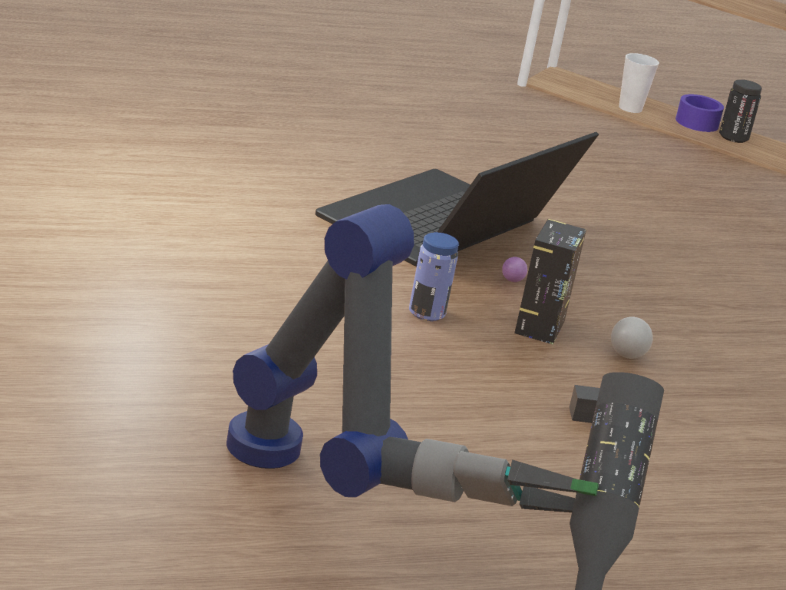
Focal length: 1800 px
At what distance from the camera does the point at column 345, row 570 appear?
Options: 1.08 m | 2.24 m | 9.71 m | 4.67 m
2.24 m

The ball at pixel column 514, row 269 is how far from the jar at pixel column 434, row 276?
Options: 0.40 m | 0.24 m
0.24 m

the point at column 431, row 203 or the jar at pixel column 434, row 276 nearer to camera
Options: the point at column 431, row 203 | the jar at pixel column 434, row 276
the jar at pixel column 434, row 276

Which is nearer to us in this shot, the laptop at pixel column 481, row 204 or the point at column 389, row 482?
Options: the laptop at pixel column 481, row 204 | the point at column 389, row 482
the point at column 389, row 482

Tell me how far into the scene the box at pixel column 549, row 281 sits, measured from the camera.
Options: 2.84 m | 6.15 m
2.84 m

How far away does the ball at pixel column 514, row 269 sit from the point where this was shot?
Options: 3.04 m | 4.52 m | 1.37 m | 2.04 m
3.04 m

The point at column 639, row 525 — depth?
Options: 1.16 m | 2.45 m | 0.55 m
2.45 m

